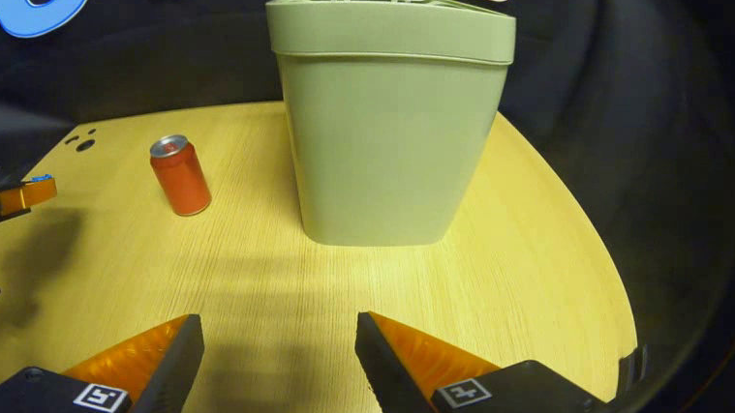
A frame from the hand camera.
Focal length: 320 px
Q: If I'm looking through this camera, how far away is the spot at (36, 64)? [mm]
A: 306mm
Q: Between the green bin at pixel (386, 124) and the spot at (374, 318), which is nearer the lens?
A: the spot at (374, 318)
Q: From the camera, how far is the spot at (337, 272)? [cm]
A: 32.5cm
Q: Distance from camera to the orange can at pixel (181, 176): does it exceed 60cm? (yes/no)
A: no
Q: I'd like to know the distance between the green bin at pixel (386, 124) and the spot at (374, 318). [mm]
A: 160mm
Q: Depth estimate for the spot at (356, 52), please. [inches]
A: 7.3in
